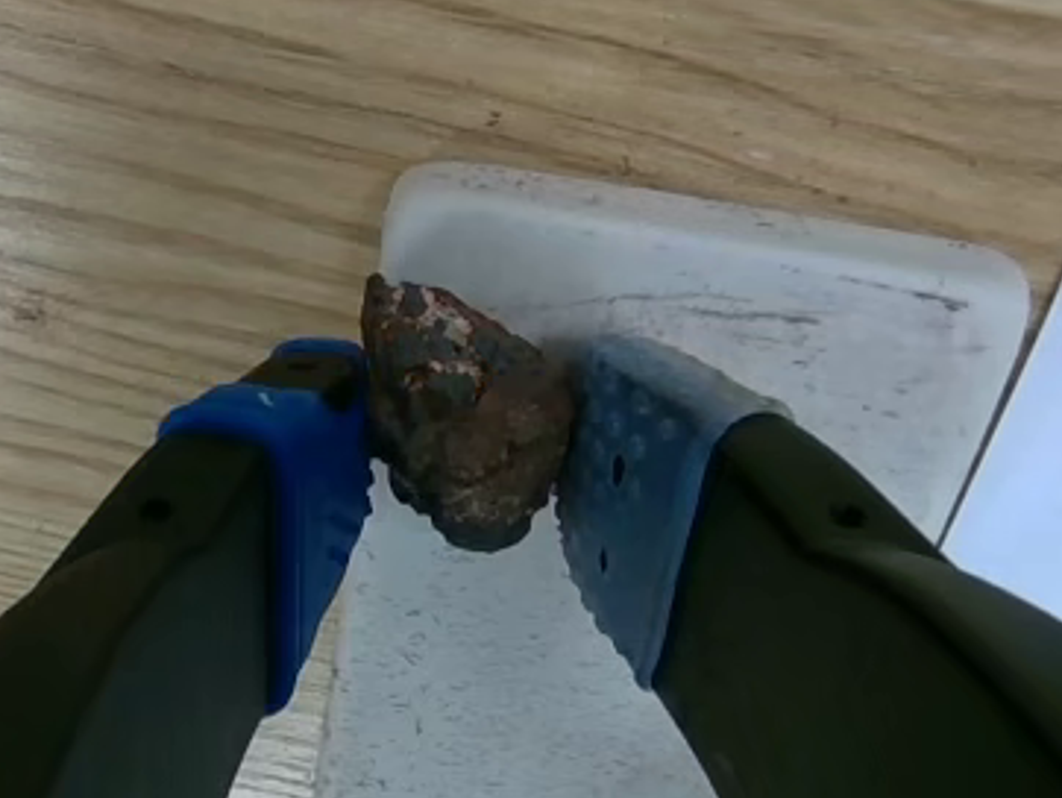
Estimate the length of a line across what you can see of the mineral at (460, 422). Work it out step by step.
Actual size ≈ 2.5 cm
Edge pixels: (367, 370), (556, 477)
Size in the image = sqrt((556 - 367)^2 + (477 - 370)^2) = 217 px
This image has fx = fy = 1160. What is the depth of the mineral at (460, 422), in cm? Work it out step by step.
Depth = focal length * actual size / size in the image = 1160 * 2.5 / 217 = 13.4 cm
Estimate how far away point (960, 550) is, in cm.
13.2
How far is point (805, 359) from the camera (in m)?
0.111
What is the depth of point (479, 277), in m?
0.117
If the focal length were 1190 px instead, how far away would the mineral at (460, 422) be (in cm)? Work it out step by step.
Depth = focal length * actual size / size in the image = 1190 * 2.5 / 217 = 13.7 cm
